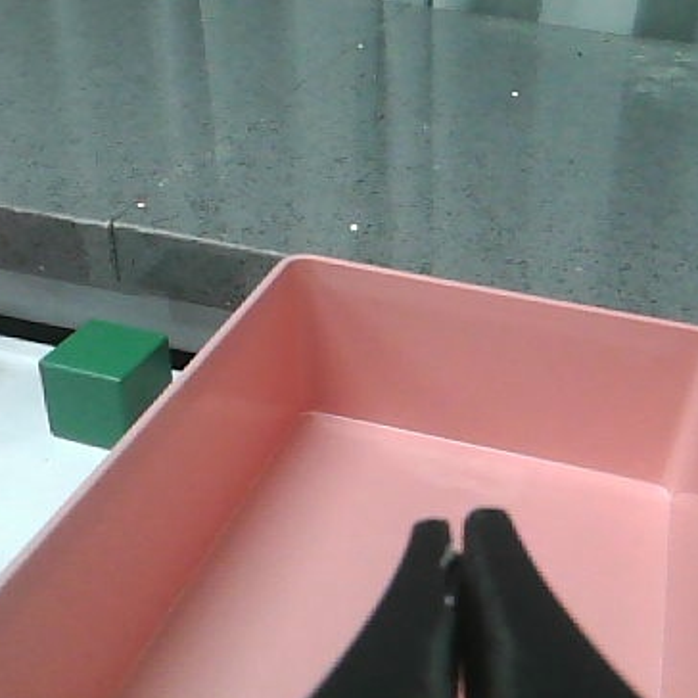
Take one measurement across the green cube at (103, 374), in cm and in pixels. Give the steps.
Physical size ≈ 6.6 cm
Opposite edges: (88, 442), (115, 324)
Size in the image = sqrt((115 - 88)^2 + (442 - 324)^2) = 121 px
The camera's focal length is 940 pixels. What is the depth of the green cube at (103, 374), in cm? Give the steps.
Depth = focal length * physical size / size in the image = 940 * 6.6 / 121 = 51.3 cm
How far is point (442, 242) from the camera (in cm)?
56.1
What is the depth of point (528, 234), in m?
0.580
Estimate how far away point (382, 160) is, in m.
0.668
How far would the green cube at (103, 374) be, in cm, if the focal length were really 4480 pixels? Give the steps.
Depth = focal length * physical size / size in the image = 4480 * 6.6 / 121 = 244.4 cm
